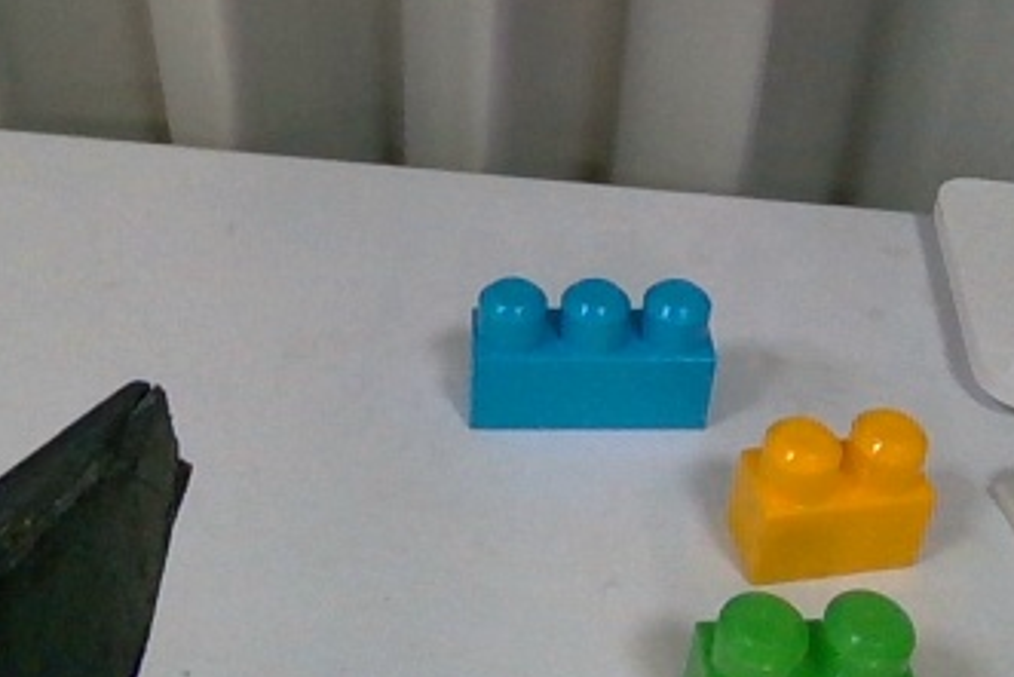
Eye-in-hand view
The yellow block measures 7.3 cm across.
